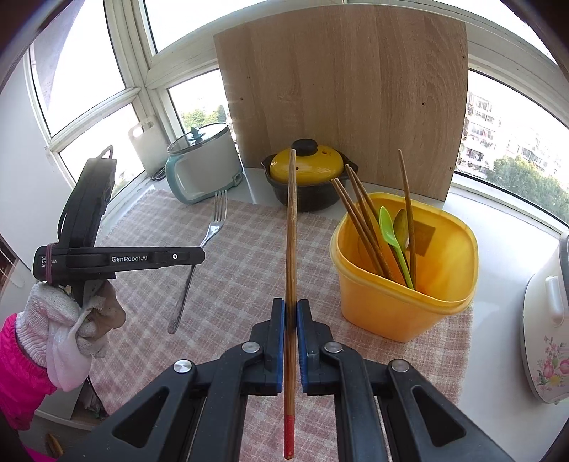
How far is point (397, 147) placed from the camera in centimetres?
37.5

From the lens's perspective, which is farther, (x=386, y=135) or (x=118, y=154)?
(x=118, y=154)

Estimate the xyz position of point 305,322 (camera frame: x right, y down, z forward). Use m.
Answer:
(0.009, 0.035, 0.099)

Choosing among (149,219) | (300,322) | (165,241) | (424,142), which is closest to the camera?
(300,322)

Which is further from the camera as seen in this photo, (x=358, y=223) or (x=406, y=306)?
(x=358, y=223)

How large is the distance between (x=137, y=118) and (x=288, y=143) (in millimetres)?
664

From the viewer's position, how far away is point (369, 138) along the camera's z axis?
1.292 feet

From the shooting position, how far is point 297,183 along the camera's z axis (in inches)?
14.74

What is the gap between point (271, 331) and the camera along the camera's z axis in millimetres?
91

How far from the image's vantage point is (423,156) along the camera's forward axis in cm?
35.7

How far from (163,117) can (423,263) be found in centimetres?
93.9

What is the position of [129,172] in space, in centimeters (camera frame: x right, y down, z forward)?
(-63.0, -30.1, 67.9)

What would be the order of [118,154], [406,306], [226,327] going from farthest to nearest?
[118,154] → [226,327] → [406,306]

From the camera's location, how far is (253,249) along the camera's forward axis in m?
0.390

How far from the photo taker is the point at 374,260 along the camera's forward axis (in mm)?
214

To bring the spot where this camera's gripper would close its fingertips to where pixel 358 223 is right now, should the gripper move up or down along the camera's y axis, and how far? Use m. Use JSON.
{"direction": "up", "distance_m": 0.060}

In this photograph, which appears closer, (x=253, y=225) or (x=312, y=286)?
(x=312, y=286)

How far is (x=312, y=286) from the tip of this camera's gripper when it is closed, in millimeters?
199

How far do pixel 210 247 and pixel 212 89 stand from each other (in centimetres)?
54.5

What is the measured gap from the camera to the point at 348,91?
0.338 meters

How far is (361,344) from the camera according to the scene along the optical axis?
254mm

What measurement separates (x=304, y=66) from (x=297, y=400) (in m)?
0.567

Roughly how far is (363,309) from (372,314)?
0.012 metres

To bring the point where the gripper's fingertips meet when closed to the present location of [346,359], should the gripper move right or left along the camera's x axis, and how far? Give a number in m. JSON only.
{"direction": "right", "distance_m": 0.021}

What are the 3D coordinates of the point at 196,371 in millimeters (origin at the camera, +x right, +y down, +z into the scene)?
(-33, 46, 66)

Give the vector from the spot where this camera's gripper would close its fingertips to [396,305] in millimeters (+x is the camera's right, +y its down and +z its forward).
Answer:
(94, 14, 38)

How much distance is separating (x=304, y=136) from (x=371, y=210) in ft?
1.081
